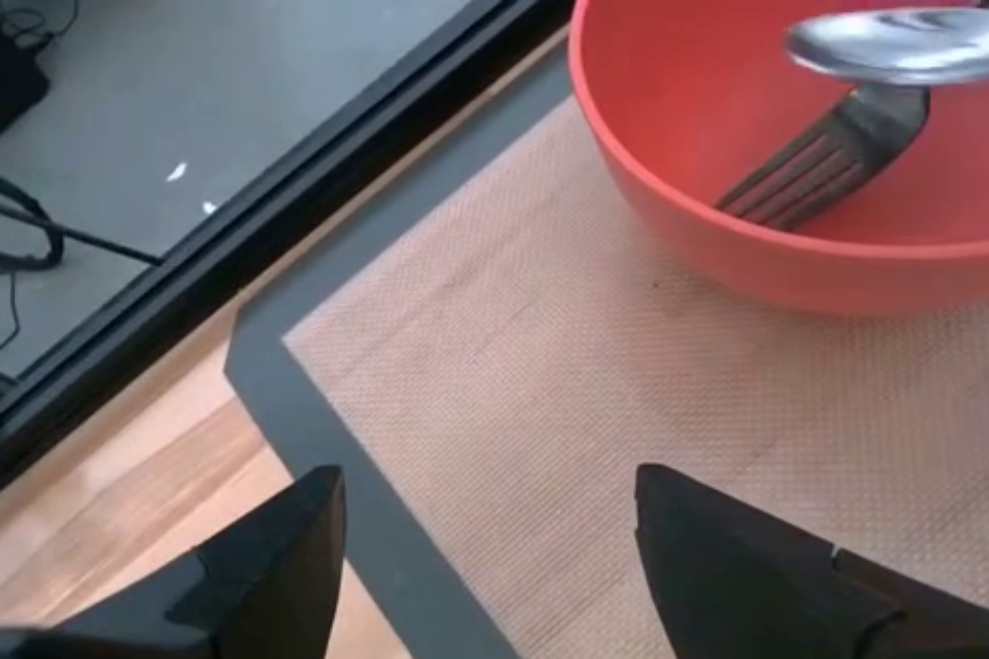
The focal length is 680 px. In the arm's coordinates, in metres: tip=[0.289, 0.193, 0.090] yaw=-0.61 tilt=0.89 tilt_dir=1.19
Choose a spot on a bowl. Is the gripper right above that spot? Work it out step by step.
Bowl: pixel (975, 216)
Going straight down, the gripper lands at: (567, 612)
Offset right in the picture ≈ 0.130 m
Offset up in the picture ≈ 0.101 m
Picture right, in the arm's axes = (cos(yaw), sin(yaw)) = (cos(-0.61), sin(-0.61)) = (0.820, -0.573)
Picture up, in the arm's axes = (-sin(yaw), cos(yaw)) = (0.573, 0.820)
Move = offset right × picture right + offset up × picture up = 0.130 × (0.820, -0.573) + 0.101 × (0.573, 0.820) = (0.164, 0.008) m
Target = tip + move = (0.289, 0.193) + (0.164, 0.008) = (0.453, 0.201) m
Length of the move = √(0.164² + 0.008²) = 0.164 m
Lined up (within 0.02 m)? 0.164 ≥ 0.02, so no
